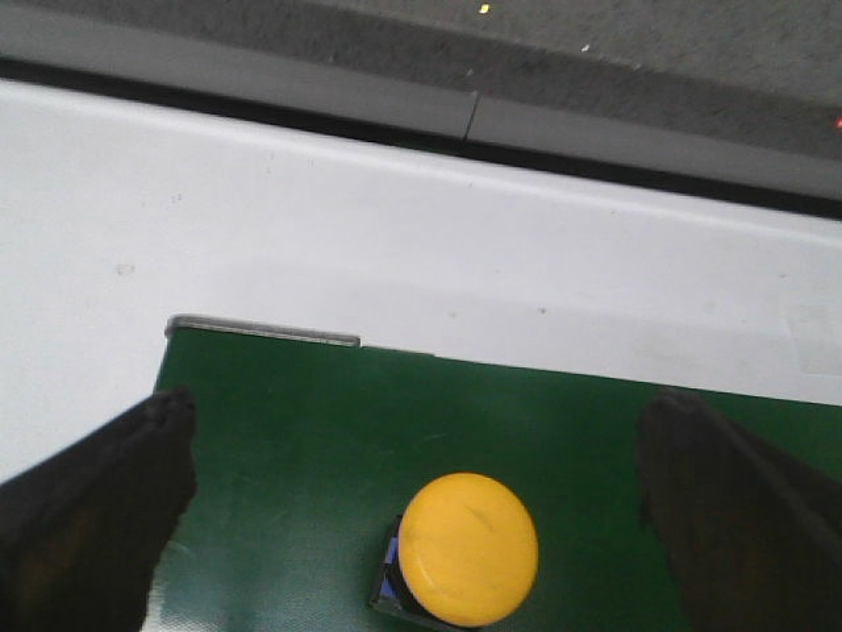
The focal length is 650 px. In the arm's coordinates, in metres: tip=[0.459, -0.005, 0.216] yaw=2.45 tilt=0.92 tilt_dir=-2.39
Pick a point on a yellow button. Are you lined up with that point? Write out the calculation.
Yellow button: pixel (466, 536)
Where the gripper would land if lowered vertically: (344, 578)
Error right in the picture ~ 0.027 m
Error up in the picture ~ 0.004 m
Picture right, in the arm's axes = (cos(yaw), sin(yaw)) = (cos(2.45), sin(2.45)) = (-0.770, 0.638)
Picture up, in the arm's axes = (-sin(yaw), cos(yaw)) = (-0.638, -0.770)
Move = error right * picture right + error up * picture up = 0.027 * (-0.770, 0.638) + 0.004 * (-0.638, -0.770) = (-0.023, 0.014) m
Goal = tip + move = (0.459, -0.005) + (-0.023, 0.014) = (0.436, 0.009) m
Length of the move = sqrt((-0.023)**2 + 0.014**2) = 0.027 m
Lined up (within 0.02 m)? 0.027 >= 0.02, so no
